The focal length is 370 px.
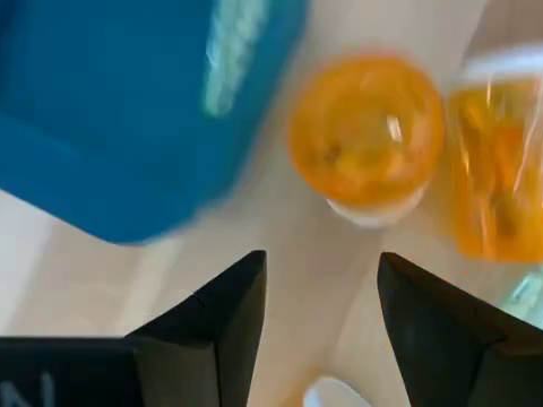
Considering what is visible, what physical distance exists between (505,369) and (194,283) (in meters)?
0.133

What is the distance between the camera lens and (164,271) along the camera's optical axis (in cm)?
16.6

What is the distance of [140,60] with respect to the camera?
16.7 cm

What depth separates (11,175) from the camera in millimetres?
122

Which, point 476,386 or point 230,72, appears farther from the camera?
point 230,72

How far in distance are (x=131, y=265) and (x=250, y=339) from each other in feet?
0.334

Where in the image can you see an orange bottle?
[364, 129]

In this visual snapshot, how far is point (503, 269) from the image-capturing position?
14.7 cm

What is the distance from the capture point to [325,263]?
0.514 feet

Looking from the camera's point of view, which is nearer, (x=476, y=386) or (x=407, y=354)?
(x=476, y=386)

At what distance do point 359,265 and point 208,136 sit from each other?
0.278 ft

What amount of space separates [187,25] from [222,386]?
15.1 centimetres

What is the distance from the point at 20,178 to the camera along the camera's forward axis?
12.3 cm

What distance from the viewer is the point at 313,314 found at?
0.515 ft

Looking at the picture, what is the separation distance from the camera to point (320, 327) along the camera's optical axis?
157 millimetres

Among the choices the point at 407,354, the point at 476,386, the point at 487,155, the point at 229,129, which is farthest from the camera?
the point at 229,129

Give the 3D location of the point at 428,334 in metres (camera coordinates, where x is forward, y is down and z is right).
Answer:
(0.073, 0.027, 0.032)

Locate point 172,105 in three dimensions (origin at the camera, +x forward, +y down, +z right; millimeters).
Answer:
(165, -43, -44)
